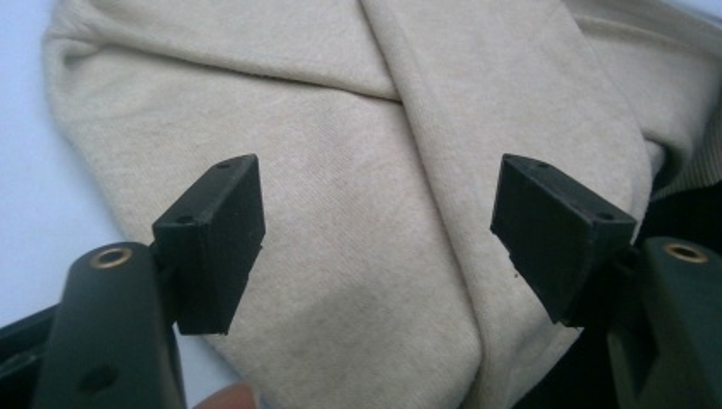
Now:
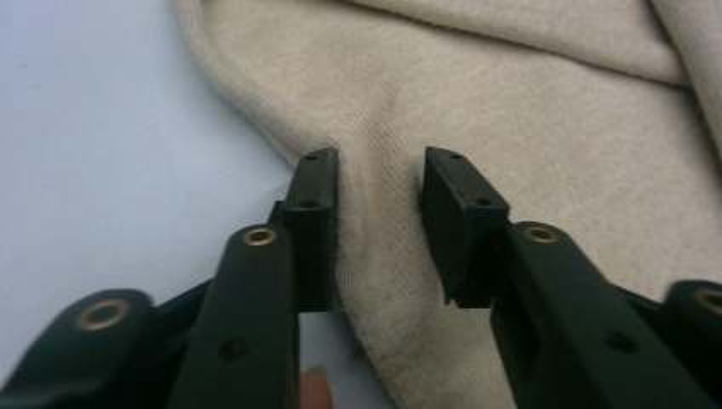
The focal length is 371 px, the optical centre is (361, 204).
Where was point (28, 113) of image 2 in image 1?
out of view
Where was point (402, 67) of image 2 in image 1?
[222, 99]
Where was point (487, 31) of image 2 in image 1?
[287, 75]
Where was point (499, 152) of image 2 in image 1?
[286, 148]
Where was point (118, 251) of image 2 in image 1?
out of view
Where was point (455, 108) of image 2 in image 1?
[258, 123]
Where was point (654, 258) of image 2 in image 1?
[383, 202]
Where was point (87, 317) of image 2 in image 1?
on the gripper
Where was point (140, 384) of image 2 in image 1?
on the gripper
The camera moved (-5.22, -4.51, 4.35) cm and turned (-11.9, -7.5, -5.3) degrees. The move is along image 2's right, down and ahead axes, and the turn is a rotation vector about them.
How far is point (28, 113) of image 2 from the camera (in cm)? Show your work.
In image 1: out of view, so can't triangulate
Depth ≈ 11.7 cm
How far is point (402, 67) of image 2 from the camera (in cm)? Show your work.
In image 1: (222, 99)
Lens distortion: small
Corrected for the turn = (222, 99) rotated by (11.9, 7.5, 5.3) degrees = (280, 4)
Disparity in x = 280 − 402 = -122 px
Pixels from centre = 280 − 361 = -81 px
Depth = (focal length × move right − pixels from centre × move ahead) ÷ disparity = (371 × (-5.22) − (-81) × 4.35) ÷ (-122) = (-1936.62 − (-352.35)) ÷ (-122) = -1584.27 ÷ (-122) = 13.0 cm
